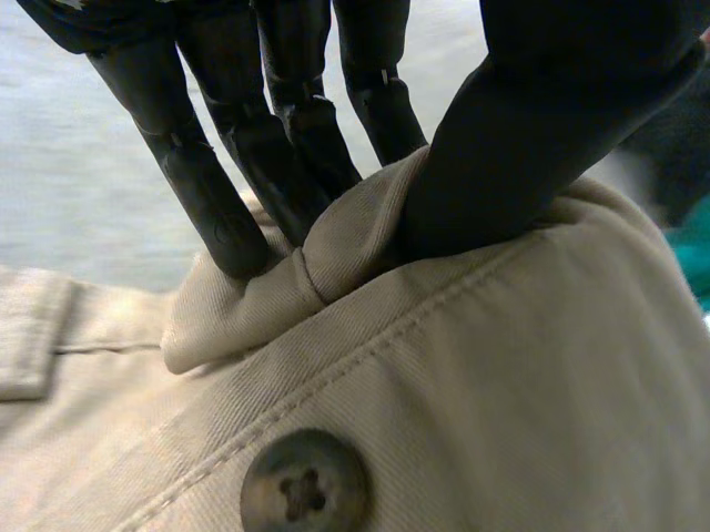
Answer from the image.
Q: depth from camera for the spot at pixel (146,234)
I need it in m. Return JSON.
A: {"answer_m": 0.671}
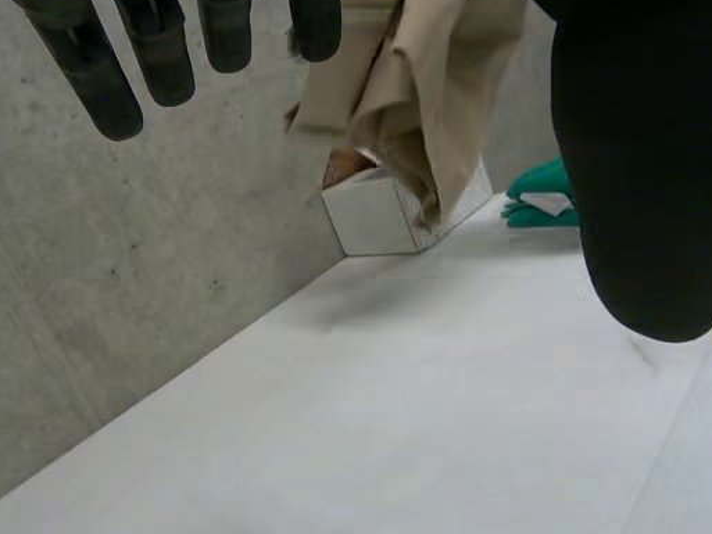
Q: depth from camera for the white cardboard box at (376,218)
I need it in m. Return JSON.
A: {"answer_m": 0.784}
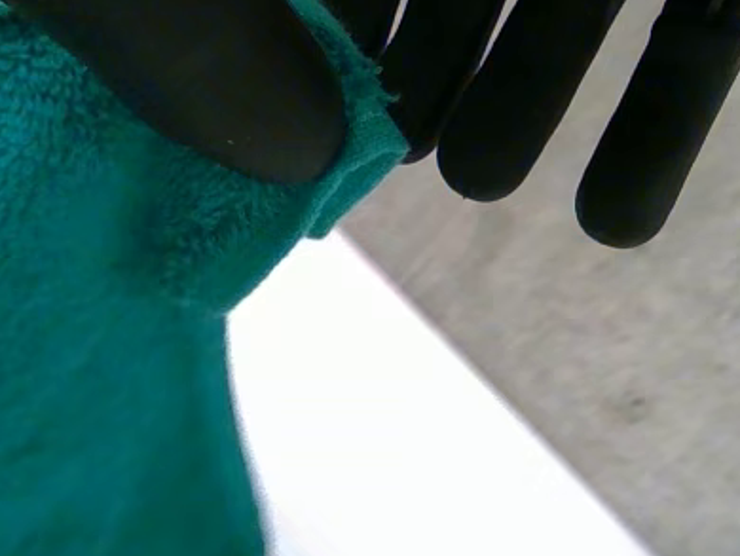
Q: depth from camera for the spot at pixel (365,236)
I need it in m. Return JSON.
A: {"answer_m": 0.690}
